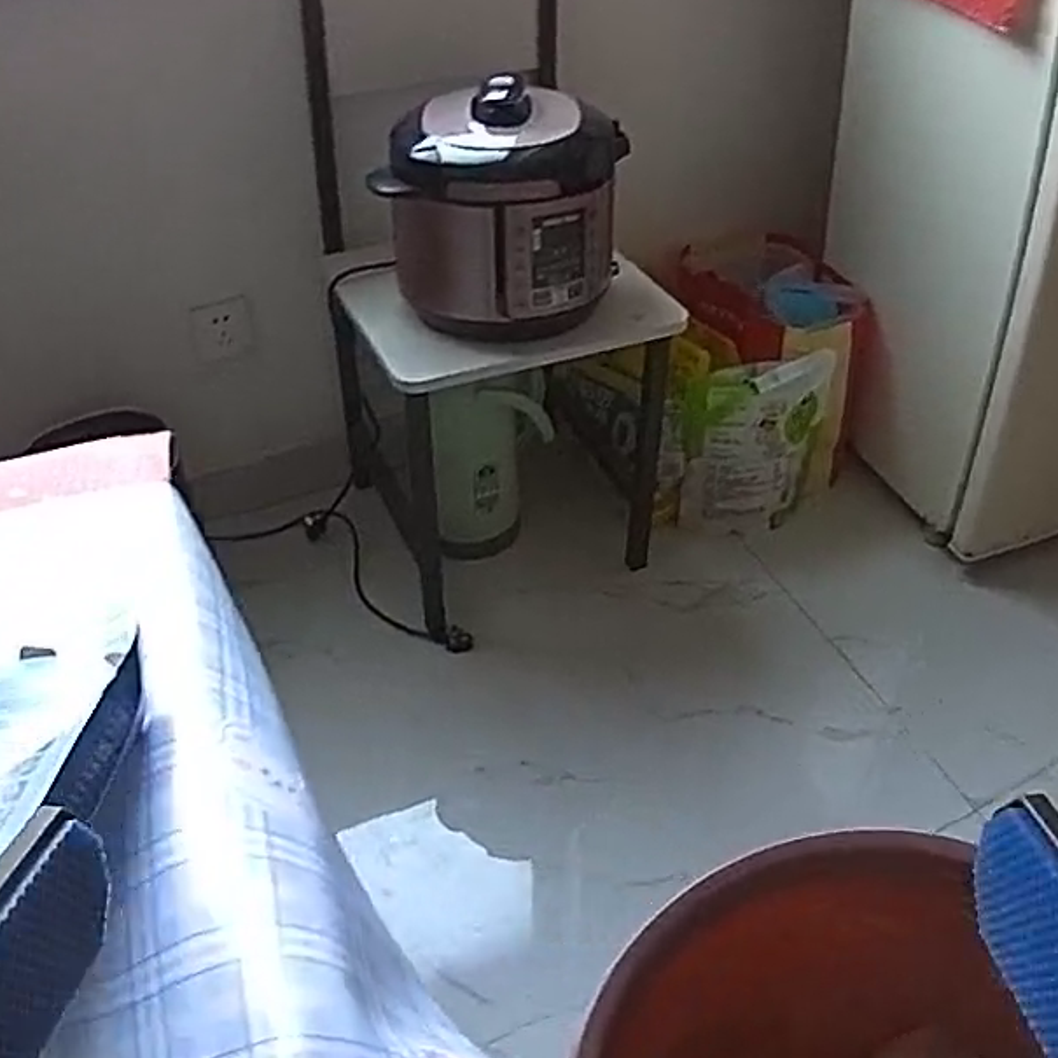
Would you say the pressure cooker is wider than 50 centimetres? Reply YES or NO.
NO.
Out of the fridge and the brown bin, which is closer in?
The brown bin.
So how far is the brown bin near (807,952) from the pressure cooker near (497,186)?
89.6 centimetres.
